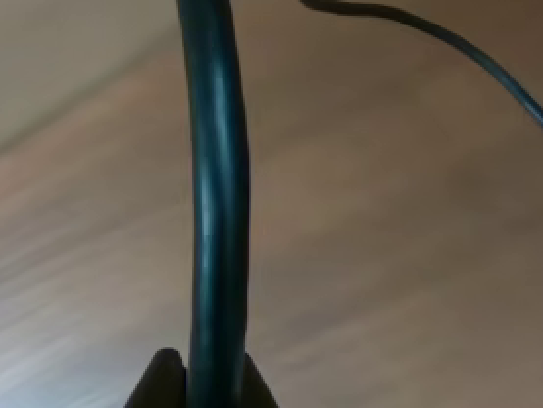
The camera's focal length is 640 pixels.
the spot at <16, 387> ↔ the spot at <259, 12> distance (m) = 0.32
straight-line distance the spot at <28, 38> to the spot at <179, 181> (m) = 0.14
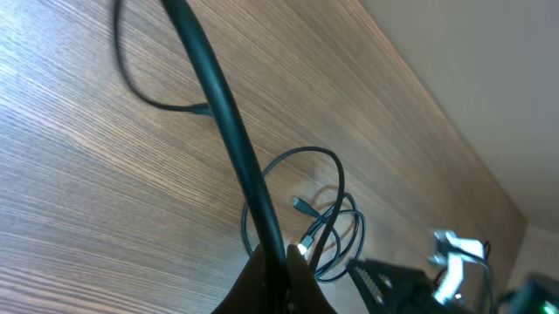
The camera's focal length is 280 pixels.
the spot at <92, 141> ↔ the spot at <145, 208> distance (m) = 0.09
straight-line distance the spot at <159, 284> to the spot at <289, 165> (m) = 0.22
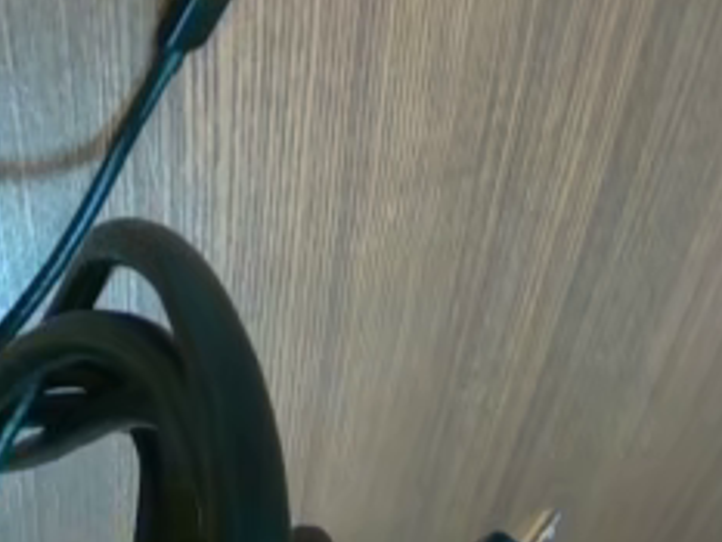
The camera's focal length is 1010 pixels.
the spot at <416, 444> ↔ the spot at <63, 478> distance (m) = 0.15
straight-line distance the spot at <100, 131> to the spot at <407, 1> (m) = 0.10
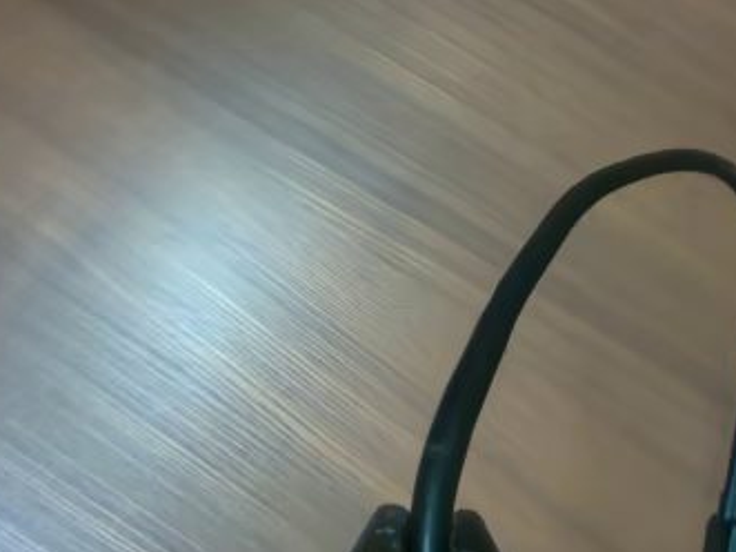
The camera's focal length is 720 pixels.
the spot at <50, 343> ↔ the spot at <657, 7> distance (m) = 0.37
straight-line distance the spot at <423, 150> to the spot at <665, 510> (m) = 0.22
